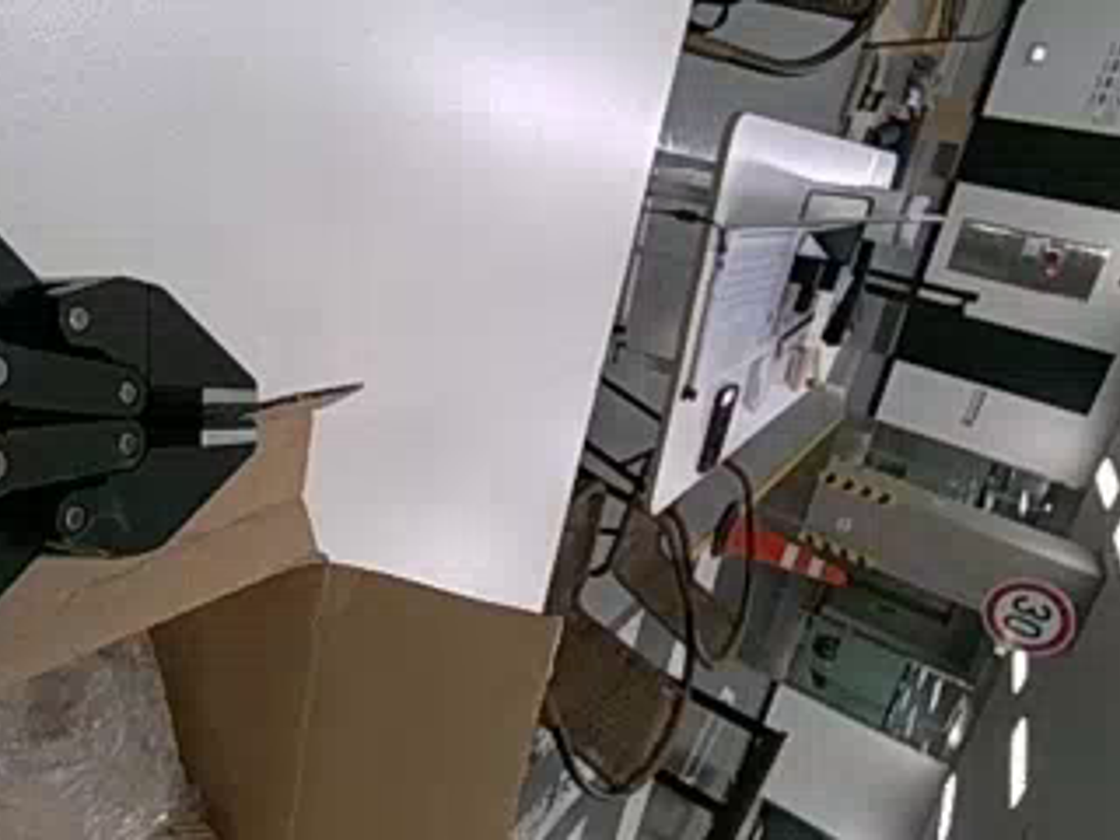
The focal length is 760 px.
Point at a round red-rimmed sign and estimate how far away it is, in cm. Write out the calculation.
Position in the image: (1027, 607)
Endpoints: (1030, 582), (1030, 652)
Span in the image = 652 - 582 = 70 px
True span ~ 41.7 cm
Depth = focal length * true span / span in the image = 760 * 41.7 / 70 = 452.7 cm
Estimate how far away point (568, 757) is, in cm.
139.8
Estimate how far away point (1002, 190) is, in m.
8.802
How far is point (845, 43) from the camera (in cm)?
120.3
